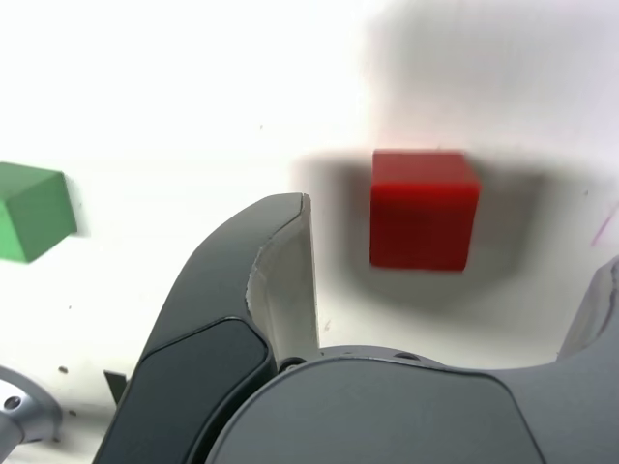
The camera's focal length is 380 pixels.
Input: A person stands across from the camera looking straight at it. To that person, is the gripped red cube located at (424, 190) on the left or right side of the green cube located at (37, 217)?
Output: left
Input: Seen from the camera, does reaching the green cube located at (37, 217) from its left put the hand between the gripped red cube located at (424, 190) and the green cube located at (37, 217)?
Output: no
